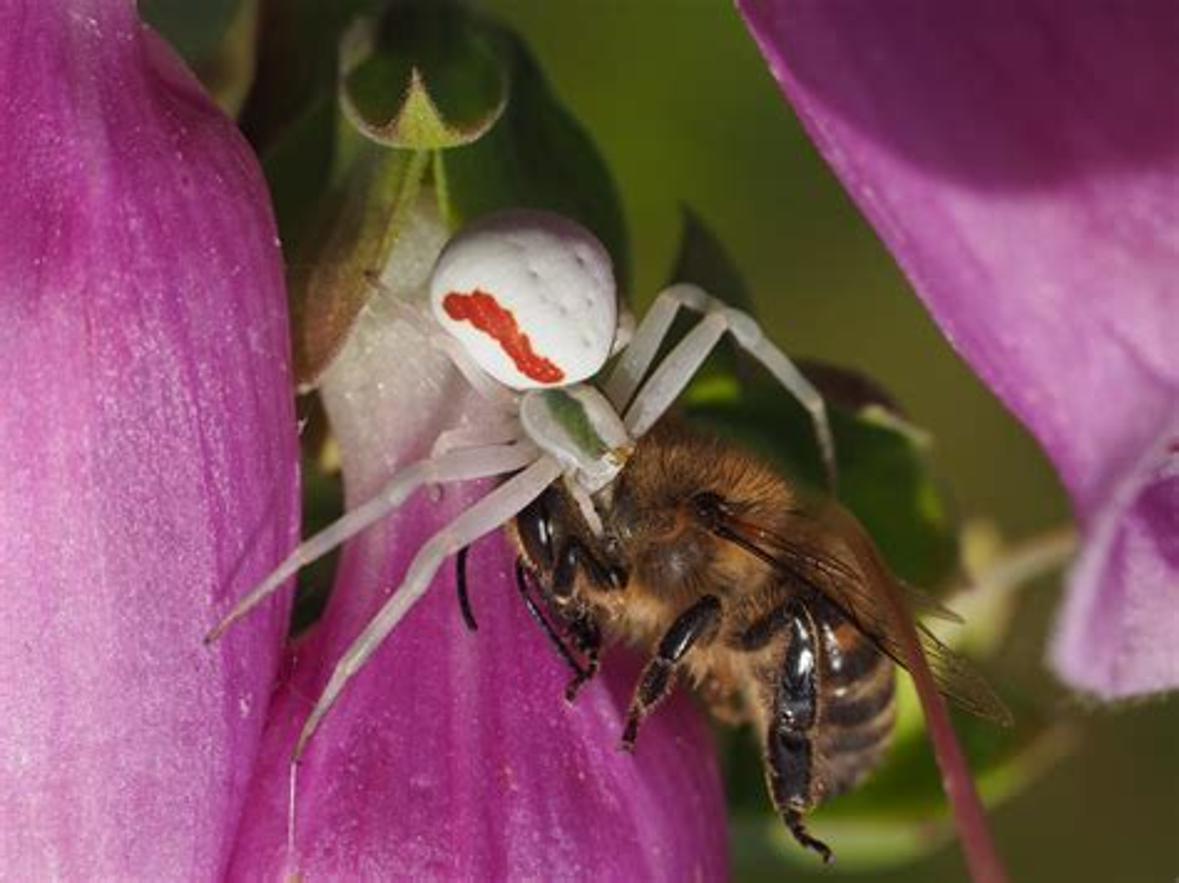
(1) Please report the distance between the lens and the honey bee. (in millimetres)
Solution: 106mm
(2) Estimate, in the real 3D scene, the distance from the white crab spider seen at [538, 391] to the honey bee seen at [732, 610]. (in millimetres)
Solution: 8mm
(3) Does the white crab spider lie beyond 80mm of the camera?
Solution: yep
(4) The point at [175, 98] — depth, in millimetres?
Solution: 100mm
(5) Compute the depth of the point at [593, 177] in camera coordinates. (in millimetres)
Solution: 112mm
